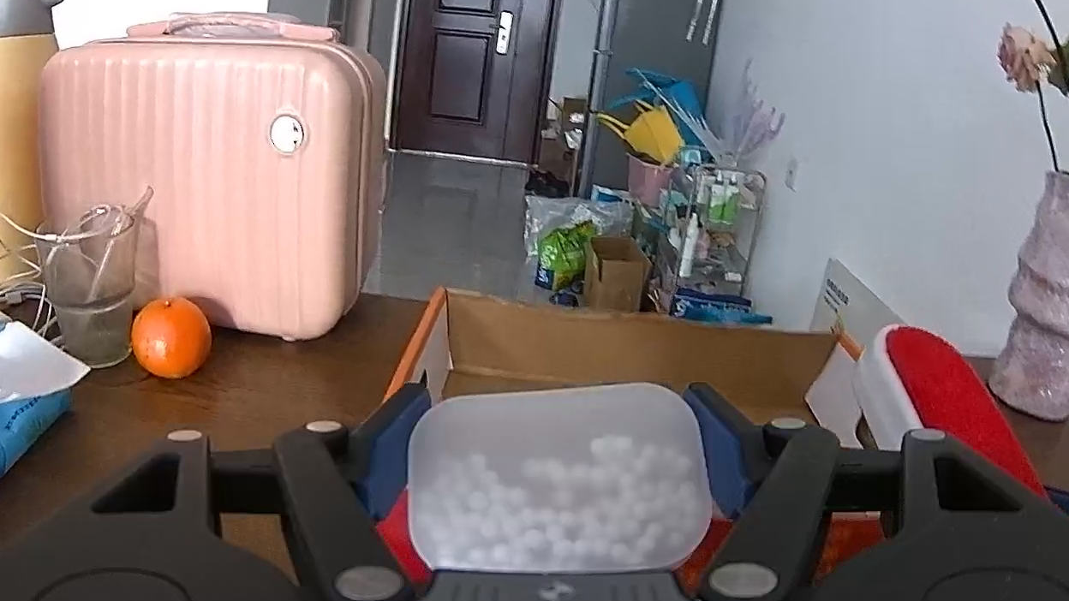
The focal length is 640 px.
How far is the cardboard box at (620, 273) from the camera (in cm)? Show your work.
True size ≈ 23.0 cm
Opposite edges: (585, 271), (647, 276)
Apparent size = √((647 − 585)² + (276 − 271)²) = 62 px
Depth = focal length × true size ÷ apparent size = 640 × 23.0 ÷ 62 = 237.4 cm
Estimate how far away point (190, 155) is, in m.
0.424
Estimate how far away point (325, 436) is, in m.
0.098
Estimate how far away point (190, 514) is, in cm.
6.8
